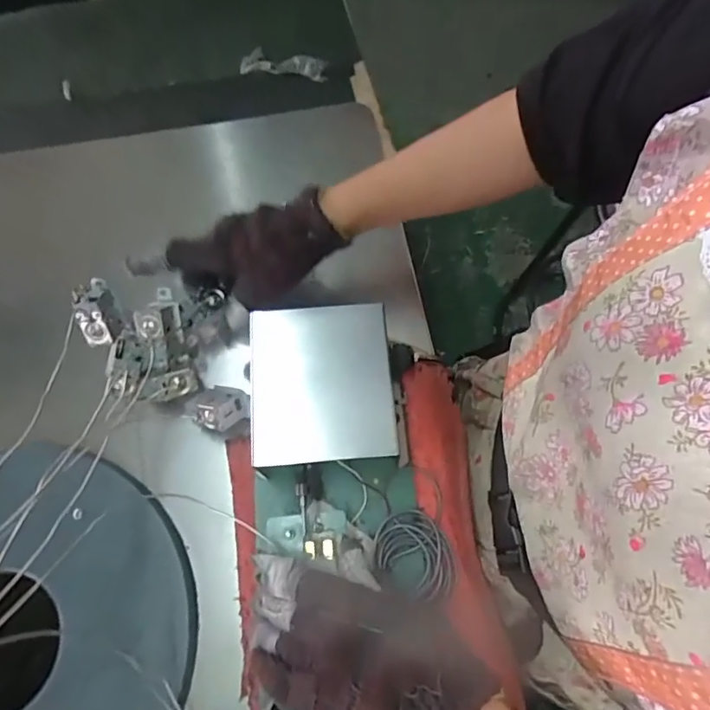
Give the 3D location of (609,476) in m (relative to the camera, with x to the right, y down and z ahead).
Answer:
(0.119, 0.057, 0.239)

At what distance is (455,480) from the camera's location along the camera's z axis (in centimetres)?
45.2

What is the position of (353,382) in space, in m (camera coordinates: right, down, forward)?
(-0.001, 0.020, 0.384)

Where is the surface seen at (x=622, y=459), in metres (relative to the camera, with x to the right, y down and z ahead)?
(0.122, 0.048, 0.234)

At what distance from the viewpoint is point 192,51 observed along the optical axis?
3.227 feet

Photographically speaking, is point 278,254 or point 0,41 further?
point 0,41

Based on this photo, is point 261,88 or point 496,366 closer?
point 496,366

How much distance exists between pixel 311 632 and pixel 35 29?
113.5 centimetres

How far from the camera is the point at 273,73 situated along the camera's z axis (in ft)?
3.06

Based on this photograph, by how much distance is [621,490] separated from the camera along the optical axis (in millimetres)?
233

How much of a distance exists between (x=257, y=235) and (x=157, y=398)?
0.551 ft

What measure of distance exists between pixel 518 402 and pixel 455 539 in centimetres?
15.5

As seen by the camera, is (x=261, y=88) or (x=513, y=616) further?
(x=261, y=88)

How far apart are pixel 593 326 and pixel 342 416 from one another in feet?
0.61

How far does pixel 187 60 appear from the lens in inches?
38.63

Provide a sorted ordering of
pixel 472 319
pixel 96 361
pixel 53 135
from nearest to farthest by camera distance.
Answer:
pixel 96 361 → pixel 53 135 → pixel 472 319

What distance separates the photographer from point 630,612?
0.762 ft

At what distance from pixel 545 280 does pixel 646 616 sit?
4.465 ft

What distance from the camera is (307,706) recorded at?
0.959 ft

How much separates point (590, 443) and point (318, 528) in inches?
8.87

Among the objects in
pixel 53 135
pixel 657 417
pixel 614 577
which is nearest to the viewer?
pixel 657 417

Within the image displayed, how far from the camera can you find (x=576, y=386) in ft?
0.86

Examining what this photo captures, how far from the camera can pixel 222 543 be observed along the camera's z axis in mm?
467
